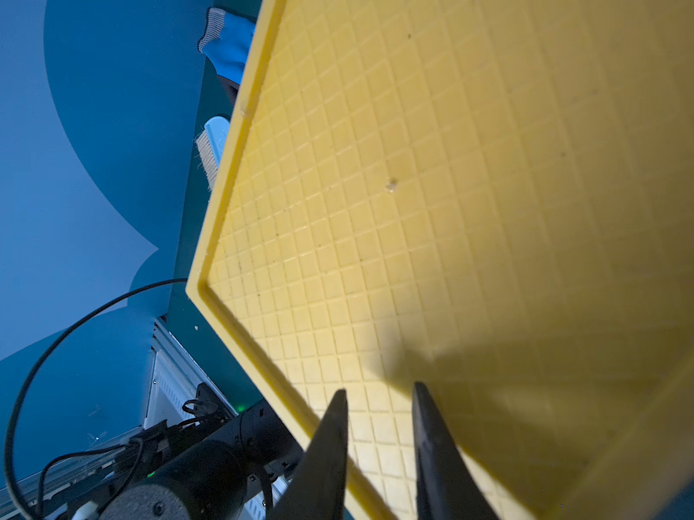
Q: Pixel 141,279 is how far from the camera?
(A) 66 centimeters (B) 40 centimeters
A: A
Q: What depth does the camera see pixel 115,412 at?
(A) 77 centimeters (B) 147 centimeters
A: A
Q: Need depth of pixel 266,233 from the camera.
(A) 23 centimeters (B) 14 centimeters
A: B
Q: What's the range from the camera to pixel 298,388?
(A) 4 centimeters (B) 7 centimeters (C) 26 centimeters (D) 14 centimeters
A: D
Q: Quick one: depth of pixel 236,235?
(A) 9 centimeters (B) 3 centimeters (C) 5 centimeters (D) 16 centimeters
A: D
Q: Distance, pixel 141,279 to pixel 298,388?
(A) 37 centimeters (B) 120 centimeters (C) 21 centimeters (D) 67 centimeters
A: D
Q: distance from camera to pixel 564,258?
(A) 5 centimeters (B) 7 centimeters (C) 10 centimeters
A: B
